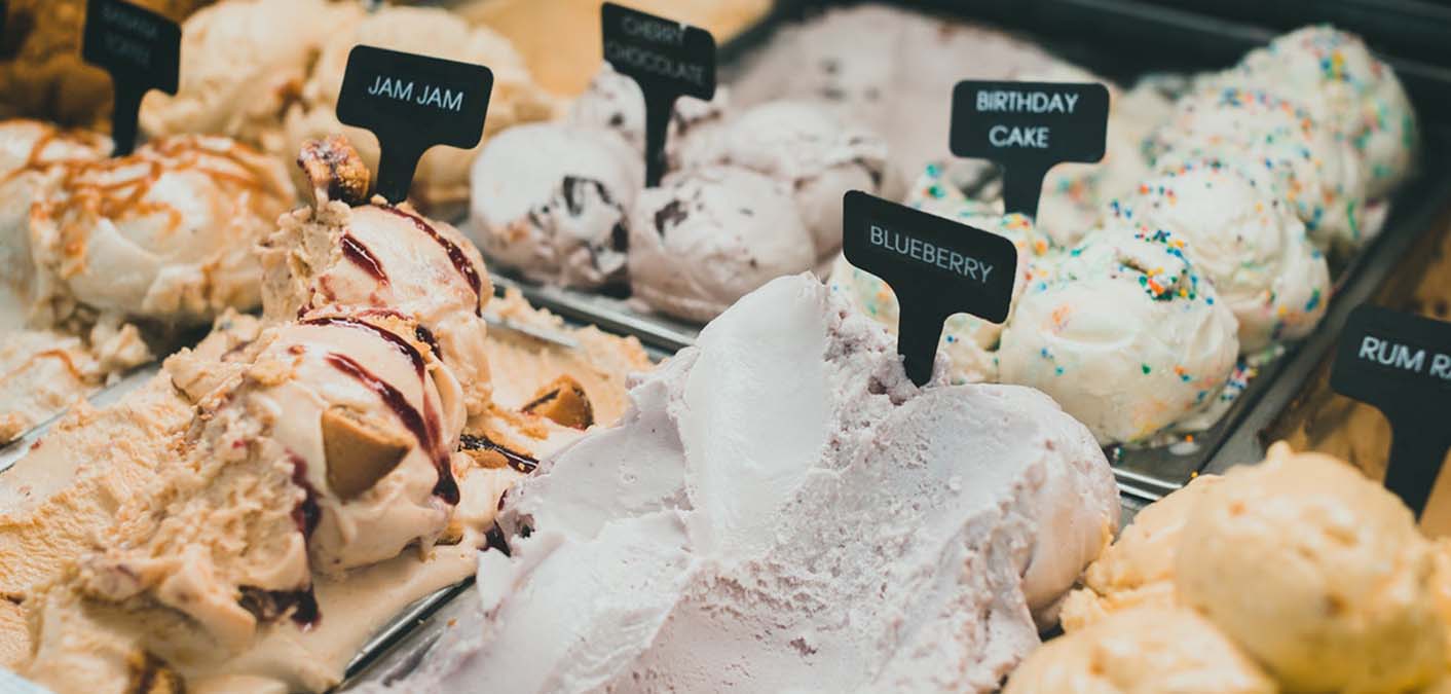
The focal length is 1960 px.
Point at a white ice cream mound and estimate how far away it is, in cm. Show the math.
Pixel: (1123, 335)
Endpoints: (1004, 333), (1236, 338)
Apparent size = √((1236 − 1004)² + (338 − 333)²) = 232 px
Actual size ≈ 7.9 cm
Distance = focal length × actual size ÷ apparent size = 1960 × 7.9 ÷ 232 = 66.7 cm
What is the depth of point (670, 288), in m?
0.775
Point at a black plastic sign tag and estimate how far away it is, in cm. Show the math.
Pixel: (927, 270)
Endpoints: (844, 201), (1001, 321)
Apparent size = √((1001 − 844)² + (321 − 201)²) = 198 px
Actual size ≈ 6.1 cm
Distance = focal length × actual size ÷ apparent size = 1960 × 6.1 ÷ 198 = 60.4 cm
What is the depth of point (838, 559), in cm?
58.8
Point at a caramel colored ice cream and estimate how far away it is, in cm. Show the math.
Pixel: (154, 232)
Endpoints: (38, 267), (293, 192)
Apparent size = √((293 − 38)² + (267 − 192)²) = 266 px
Actual size ≈ 10.1 cm
Distance = focal length × actual size ÷ apparent size = 1960 × 10.1 ÷ 266 = 74.4 cm
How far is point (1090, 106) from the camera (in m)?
0.692
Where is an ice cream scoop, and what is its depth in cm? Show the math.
Pixel: (379, 266)
Endpoints: (298, 211), (483, 338)
Apparent size = √((483 − 298)² + (338 − 211)²) = 224 px
Actual size ≈ 7.5 cm
Distance = focal length × actual size ÷ apparent size = 1960 × 7.5 ÷ 224 = 65.6 cm
